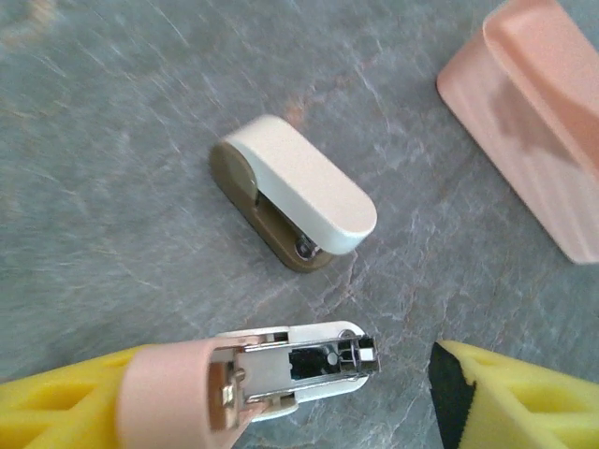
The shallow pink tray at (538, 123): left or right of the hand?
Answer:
right
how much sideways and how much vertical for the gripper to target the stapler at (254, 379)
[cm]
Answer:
left: 1.5cm, down: 2.4cm
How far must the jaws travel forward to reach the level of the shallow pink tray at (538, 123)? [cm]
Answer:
~14.7cm
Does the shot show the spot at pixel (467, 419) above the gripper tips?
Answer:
no
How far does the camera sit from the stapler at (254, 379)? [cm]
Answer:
~11.8cm
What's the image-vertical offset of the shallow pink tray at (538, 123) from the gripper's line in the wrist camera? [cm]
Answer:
up: 3.4cm
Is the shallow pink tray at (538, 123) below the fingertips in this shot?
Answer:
no
